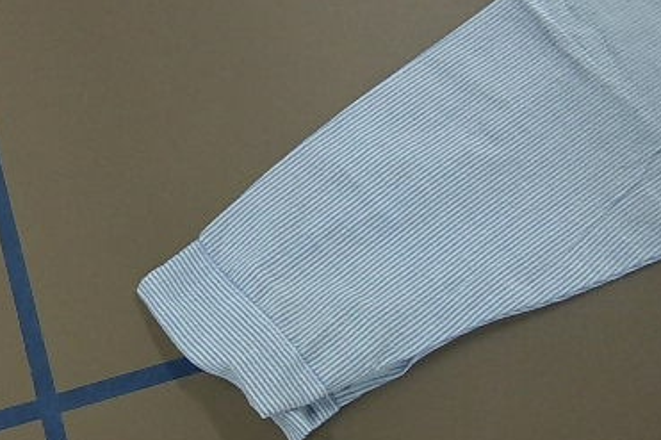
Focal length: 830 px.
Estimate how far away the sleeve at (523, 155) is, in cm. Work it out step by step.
Actual span ≈ 16.1 cm
Endpoints: (447, 38), (604, 281)
Span in the image = √((604 − 447)² + (281 − 38)²) = 289 px
Depth = focal length × actual span ÷ span in the image = 830 × 16.1 ÷ 289 = 46.2 cm
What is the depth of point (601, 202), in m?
0.451
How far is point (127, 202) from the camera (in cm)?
44.8
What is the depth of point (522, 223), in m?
0.445
